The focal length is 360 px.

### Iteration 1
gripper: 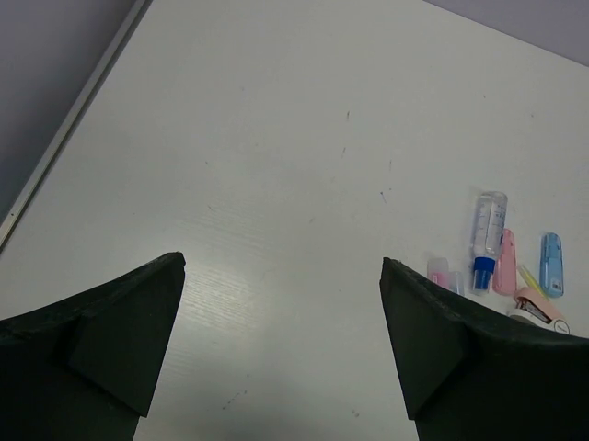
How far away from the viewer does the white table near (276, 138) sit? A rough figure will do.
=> about 18 in
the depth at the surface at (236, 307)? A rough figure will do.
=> about 15 in

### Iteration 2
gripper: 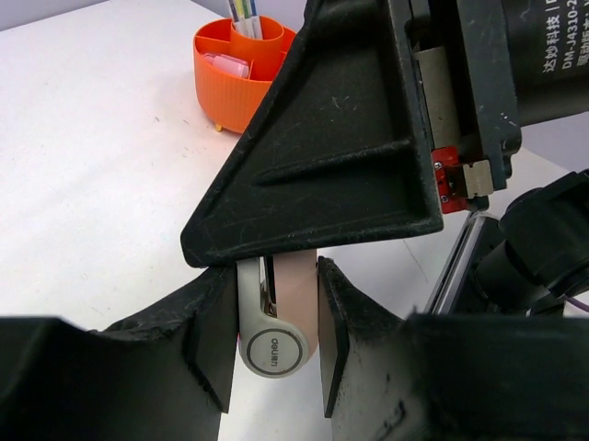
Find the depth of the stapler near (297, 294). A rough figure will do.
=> about 5 in
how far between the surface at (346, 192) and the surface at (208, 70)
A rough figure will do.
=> about 14 in
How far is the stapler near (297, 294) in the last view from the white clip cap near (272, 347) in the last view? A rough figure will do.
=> about 1 in
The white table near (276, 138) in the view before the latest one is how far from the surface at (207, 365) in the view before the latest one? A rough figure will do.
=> about 11 in

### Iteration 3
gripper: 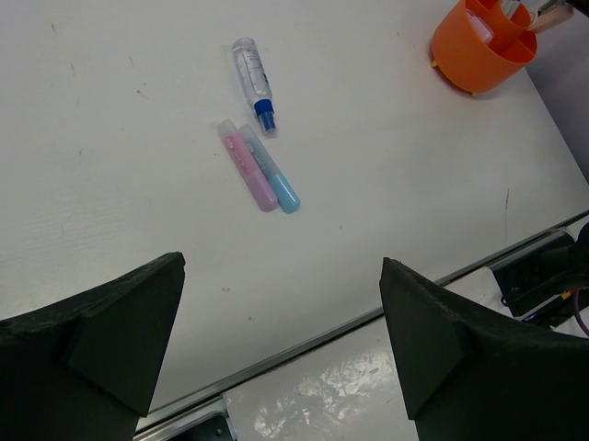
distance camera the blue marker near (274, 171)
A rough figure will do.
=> about 17 in
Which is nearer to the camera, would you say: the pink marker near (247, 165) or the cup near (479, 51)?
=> the pink marker
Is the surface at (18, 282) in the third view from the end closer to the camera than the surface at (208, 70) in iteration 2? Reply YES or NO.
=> YES

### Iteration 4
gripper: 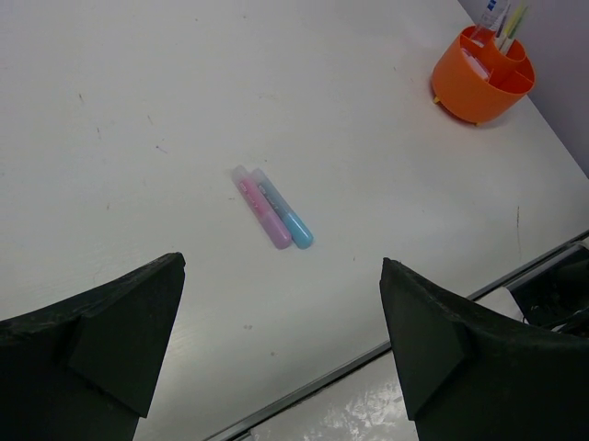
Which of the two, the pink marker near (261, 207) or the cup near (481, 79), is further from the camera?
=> the cup
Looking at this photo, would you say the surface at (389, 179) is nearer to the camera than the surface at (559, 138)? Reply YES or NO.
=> YES

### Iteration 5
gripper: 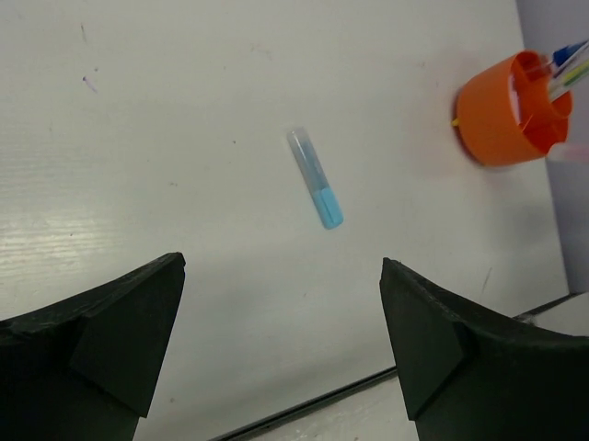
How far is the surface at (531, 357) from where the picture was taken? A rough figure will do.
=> about 2 in
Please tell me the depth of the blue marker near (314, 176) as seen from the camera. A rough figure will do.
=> about 16 in
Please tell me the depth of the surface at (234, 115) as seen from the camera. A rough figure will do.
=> about 15 in

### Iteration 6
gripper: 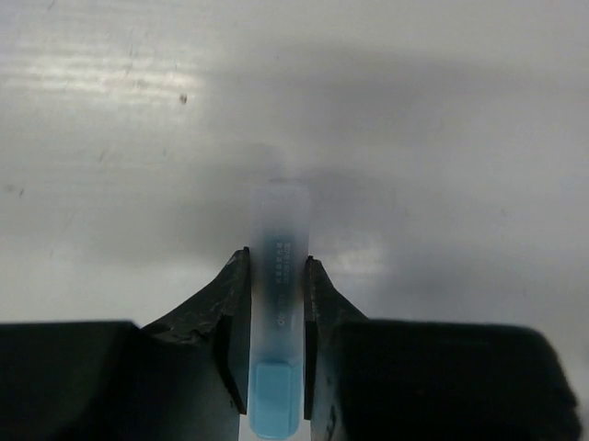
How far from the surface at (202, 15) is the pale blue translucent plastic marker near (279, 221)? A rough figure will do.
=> about 3 in
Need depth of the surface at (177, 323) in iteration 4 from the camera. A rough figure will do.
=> about 15 in
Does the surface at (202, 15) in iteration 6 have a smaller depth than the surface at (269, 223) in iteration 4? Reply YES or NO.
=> YES
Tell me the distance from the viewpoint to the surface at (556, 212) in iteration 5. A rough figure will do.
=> about 27 in
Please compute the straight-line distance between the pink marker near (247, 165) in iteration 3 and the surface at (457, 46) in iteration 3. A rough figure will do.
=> about 16 in
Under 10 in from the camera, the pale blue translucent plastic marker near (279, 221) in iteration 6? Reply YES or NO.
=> YES
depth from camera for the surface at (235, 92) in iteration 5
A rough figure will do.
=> about 15 in
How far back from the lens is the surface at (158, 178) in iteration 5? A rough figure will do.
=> about 13 in
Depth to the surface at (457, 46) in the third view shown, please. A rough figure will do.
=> about 22 in
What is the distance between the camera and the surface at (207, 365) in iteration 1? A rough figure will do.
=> about 14 in
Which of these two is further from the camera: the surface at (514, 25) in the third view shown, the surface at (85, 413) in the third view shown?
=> the surface at (514, 25) in the third view shown
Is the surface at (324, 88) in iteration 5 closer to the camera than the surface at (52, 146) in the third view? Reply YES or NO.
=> NO
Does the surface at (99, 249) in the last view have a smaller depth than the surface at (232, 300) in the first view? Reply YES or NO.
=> YES
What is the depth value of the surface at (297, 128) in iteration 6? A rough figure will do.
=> about 6 in
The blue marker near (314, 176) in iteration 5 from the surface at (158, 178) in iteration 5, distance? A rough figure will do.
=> about 7 in
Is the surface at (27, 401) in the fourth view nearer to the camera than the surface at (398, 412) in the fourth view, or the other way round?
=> the surface at (27, 401) in the fourth view
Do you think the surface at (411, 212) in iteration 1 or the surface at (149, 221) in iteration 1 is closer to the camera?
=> the surface at (149, 221) in iteration 1
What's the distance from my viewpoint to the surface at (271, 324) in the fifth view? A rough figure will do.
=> about 14 in
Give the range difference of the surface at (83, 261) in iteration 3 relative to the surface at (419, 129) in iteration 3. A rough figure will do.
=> about -8 in
